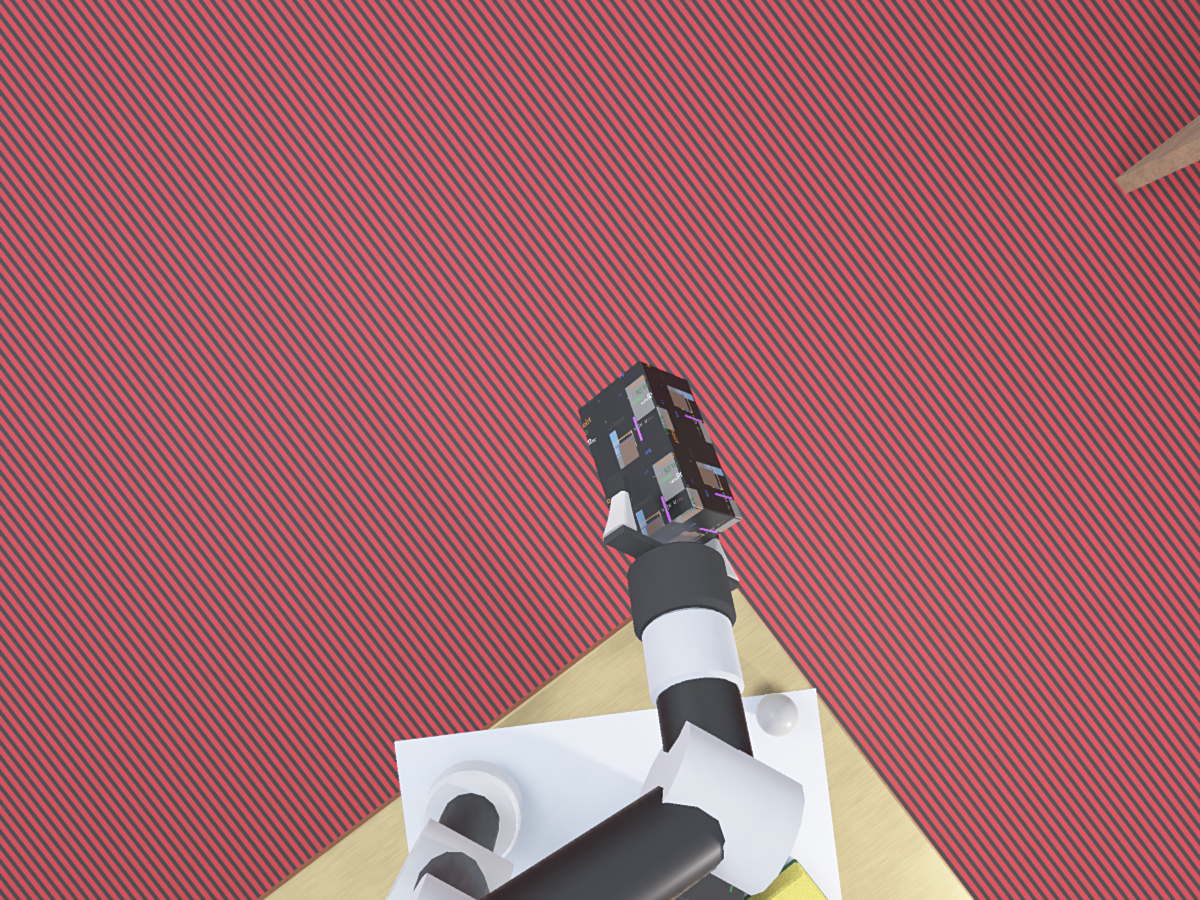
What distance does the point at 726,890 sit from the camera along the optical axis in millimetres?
812

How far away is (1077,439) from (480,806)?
1292mm

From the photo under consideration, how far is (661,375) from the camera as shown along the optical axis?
2.413ft

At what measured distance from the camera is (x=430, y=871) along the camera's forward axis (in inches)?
25.64

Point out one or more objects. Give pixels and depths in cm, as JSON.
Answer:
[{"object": "box", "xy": [659, 455], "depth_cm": 69.0}]

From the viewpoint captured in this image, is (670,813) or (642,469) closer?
(670,813)

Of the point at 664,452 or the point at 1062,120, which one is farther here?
the point at 1062,120

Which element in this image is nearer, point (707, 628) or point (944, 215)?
point (707, 628)

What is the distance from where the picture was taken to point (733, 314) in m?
1.64

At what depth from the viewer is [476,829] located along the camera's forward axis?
788 millimetres

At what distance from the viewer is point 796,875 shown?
33.97 inches

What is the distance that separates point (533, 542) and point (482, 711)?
31.4 centimetres

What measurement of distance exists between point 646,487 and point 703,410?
0.96 meters

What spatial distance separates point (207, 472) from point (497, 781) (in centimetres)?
101.9

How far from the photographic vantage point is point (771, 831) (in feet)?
1.72

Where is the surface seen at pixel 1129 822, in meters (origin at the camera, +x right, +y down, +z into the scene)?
(0.942, 0.663, 1.651)

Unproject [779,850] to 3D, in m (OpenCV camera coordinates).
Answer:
(0.101, 0.226, 0.523)

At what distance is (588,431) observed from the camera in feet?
2.45
